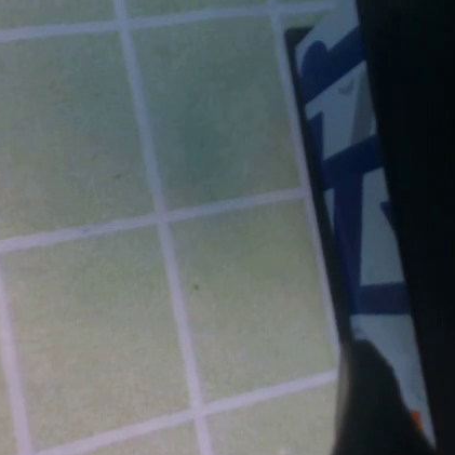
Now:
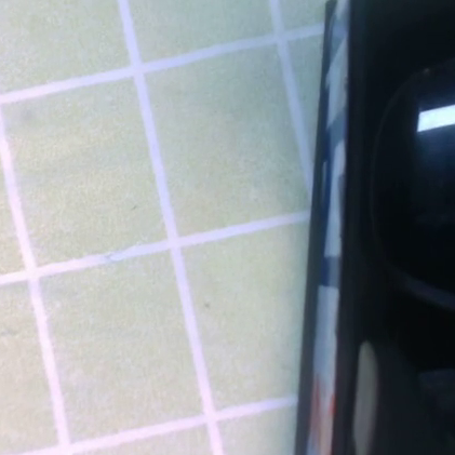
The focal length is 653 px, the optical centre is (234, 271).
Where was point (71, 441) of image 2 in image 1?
[35, 450]
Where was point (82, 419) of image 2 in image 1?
[50, 420]
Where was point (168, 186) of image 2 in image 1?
[155, 155]
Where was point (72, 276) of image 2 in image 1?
[42, 251]
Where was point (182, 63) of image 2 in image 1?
[171, 23]
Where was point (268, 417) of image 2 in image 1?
[261, 411]
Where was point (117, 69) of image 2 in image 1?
[99, 21]
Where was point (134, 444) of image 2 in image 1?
[112, 447]
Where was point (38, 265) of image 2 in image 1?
out of view
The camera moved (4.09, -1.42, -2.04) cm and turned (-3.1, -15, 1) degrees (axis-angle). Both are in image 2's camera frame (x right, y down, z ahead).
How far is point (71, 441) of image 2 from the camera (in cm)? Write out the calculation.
Match in image 1: (35, 450)
Lens distortion: small
With the camera's turn undone = (35, 450) rotated by (3.1, 15, -1) degrees = (216, 408)
Shift in x = 216 - 71 = 145 px
Pixels from centre = 216 - 234 = -18 px
Depth = (focal length × move right - pixels from centre × move ahead) / shift = (653 × 4.09 - (-18) × (-2.04)) / 145 = (2670.77 - 36.72) / 145 = 2634.05 / 145 = 18.2 cm
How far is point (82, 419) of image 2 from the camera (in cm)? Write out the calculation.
Match in image 1: (50, 420)
Lens distortion: small
With the camera's turn undone = (50, 420) rotated by (3.1, 15, -1) degrees = (229, 380)
Shift in x = 229 - 82 = 147 px
Pixels from centre = 229 - 234 = -5 px
Depth = (focal length × move right - pixels from centre × move ahead) / shift = (653 × 4.09 - (-5) × (-2.04)) / 147 = (2670.77 - 10.2) / 147 = 2660.57 / 147 = 18.1 cm
